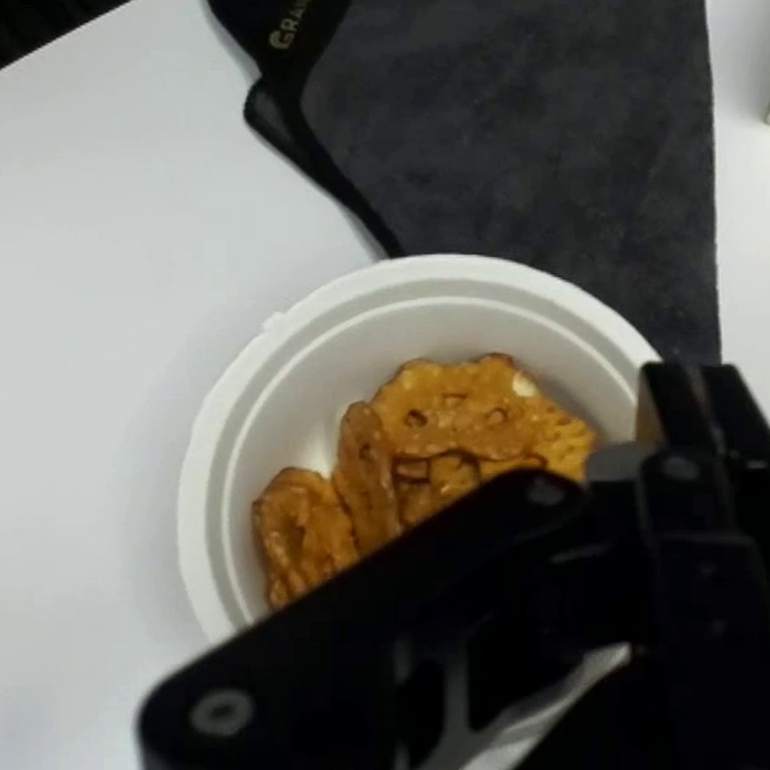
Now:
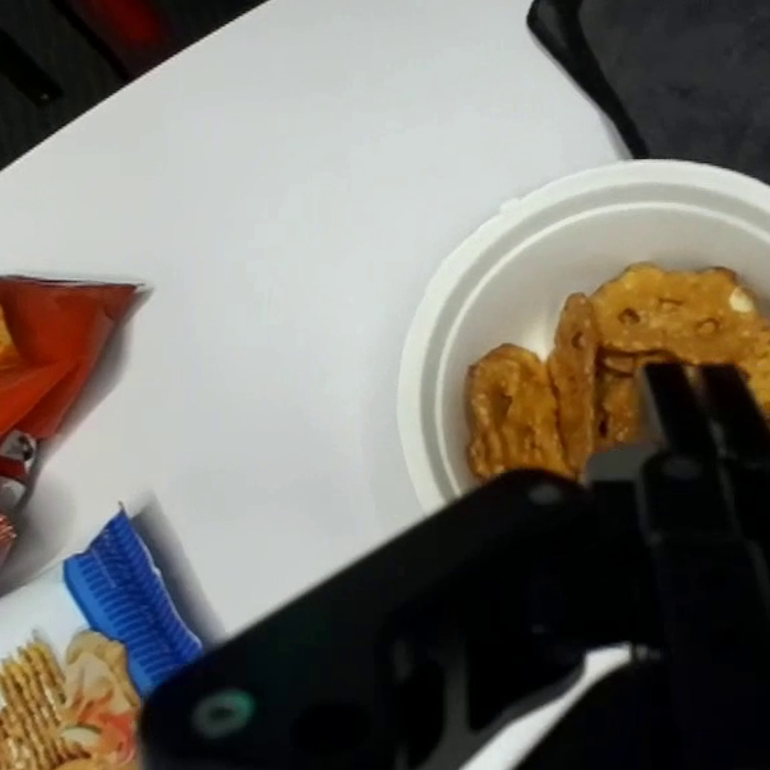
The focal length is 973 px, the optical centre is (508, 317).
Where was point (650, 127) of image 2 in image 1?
[396, 218]
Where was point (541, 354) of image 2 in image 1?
[324, 472]
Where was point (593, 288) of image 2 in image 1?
[370, 394]
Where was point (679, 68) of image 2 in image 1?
[414, 154]
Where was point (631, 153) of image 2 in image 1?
[382, 246]
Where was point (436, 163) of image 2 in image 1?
[167, 278]
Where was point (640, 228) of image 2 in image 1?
[414, 326]
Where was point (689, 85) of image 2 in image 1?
[427, 171]
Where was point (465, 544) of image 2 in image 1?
on the gripper
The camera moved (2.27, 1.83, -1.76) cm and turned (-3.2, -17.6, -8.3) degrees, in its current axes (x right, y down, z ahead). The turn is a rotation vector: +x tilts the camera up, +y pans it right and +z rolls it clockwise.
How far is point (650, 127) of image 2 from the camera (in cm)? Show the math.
In image 1: (396, 218)
Lens distortion: small
Corrected for the turn = (396, 218) rotated by (3.2, 17.6, 8.3) degrees = (717, 167)
Disparity in x = 717 - 650 = 67 px
Pixels from centre = 717 - 508 = 209 px
Depth = (focal length * move right - pixels from centre * move ahead) / disparity = (973 * 2.27 - 209 * (-1.76)) / 67 = (2208.71 - (-367.84)) / 67 = 2576.55 / 67 = 38.5 cm
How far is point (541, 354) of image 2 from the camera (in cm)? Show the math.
In image 1: (324, 472)
Lens distortion: small
Corrected for the turn = (324, 472) rotated by (3.2, 17.6, 8.3) degrees = (609, 409)
Disparity in x = 609 - 541 = 68 px
Pixels from centre = 609 - 508 = 101 px
Depth = (focal length * move right - pixels from centre * move ahead) / disparity = (973 * 2.27 - 101 * (-1.76)) / 68 = (2208.71 - (-177.76)) / 68 = 2386.47 / 68 = 35.1 cm
